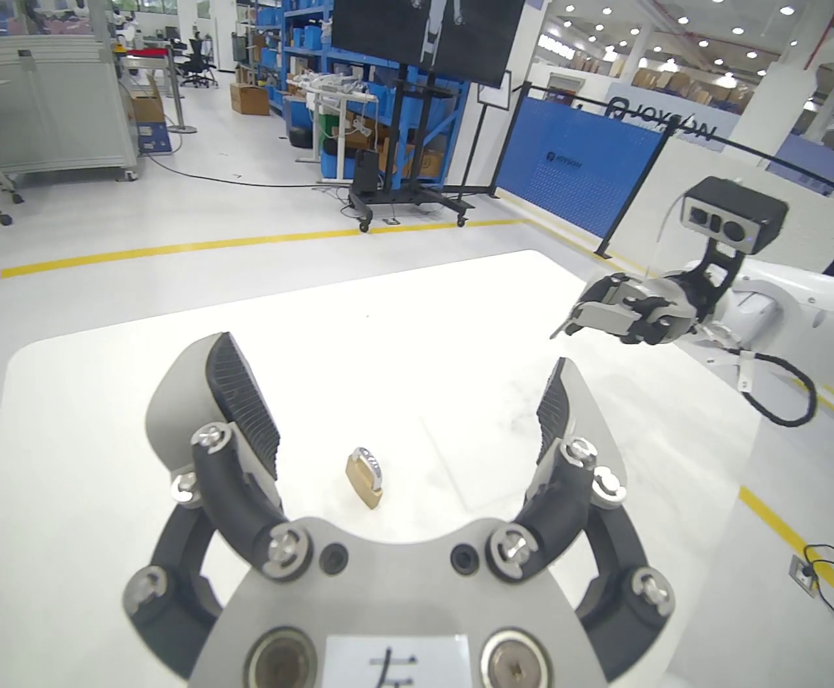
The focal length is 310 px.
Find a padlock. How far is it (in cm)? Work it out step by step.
Position in the image: (365, 479)
Edge pixels: (351, 453), (381, 498)
Apparent span = √((381 - 351)² + (498 - 453)²) = 54 px
True span ≈ 4.5 cm
Distance from the camera = focal length × true span / apparent span = 310 × 4.5 / 54 = 25.8 cm
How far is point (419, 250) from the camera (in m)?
2.259
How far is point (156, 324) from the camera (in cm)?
37.2
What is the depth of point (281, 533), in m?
0.062
